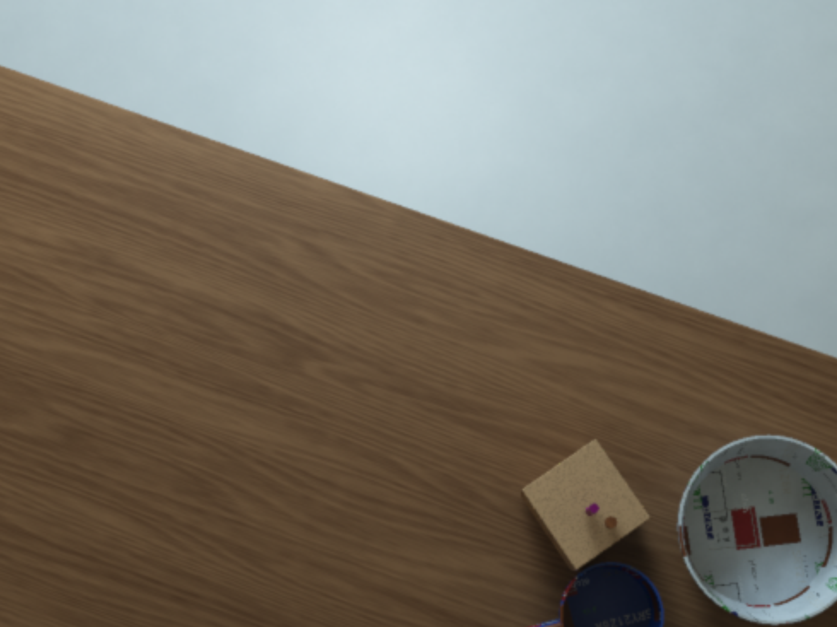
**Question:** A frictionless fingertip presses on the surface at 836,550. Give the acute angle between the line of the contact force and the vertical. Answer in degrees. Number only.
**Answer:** 77

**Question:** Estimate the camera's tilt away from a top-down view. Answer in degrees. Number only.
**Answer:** 12

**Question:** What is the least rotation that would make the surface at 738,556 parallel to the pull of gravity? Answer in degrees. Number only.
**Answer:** 90

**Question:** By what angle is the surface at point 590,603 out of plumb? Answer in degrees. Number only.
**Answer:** 90

